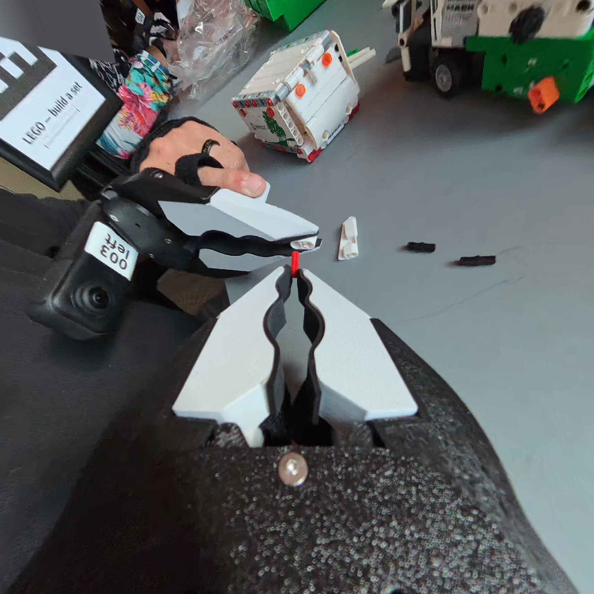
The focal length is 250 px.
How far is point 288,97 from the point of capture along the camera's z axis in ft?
0.667

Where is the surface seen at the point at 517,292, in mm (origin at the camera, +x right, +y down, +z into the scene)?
(113, -2, 127)

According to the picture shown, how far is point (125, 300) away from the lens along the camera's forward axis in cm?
23.9

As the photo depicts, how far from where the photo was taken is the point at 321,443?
0.461 ft

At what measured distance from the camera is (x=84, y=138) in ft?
1.477

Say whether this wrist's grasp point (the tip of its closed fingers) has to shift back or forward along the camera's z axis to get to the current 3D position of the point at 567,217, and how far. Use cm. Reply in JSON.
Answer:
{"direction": "back", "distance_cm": 2.2}

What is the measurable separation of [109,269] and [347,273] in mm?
175

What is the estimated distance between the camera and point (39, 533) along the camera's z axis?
0.414 ft

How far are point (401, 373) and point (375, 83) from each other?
11.82 inches

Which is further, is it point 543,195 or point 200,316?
point 200,316

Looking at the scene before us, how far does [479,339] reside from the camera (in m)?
0.128

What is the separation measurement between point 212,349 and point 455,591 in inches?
2.88

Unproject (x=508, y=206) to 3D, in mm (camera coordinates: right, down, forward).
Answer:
(124, -53, 146)

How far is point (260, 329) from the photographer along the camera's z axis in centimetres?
9.0

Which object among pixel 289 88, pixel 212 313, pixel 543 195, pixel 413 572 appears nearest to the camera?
pixel 413 572

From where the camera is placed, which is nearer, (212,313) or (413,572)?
(413,572)

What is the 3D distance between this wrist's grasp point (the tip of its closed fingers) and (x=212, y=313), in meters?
0.176

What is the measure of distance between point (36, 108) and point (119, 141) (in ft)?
1.303

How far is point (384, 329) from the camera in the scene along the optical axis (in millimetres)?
90

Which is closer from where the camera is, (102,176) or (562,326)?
(562,326)

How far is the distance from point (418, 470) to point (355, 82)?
282 mm

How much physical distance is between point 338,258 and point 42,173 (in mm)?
517

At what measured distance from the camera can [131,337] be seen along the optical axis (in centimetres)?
21.3

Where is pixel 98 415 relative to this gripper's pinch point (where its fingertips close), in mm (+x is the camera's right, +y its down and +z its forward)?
(-130, 93, 12)

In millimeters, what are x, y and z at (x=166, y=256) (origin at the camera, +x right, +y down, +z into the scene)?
(-109, -34, 208)

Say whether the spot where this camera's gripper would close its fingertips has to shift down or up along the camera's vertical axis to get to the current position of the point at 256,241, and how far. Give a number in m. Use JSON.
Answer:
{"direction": "up", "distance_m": 0.025}

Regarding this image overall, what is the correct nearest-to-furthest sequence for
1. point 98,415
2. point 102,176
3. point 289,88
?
1. point 98,415
2. point 289,88
3. point 102,176
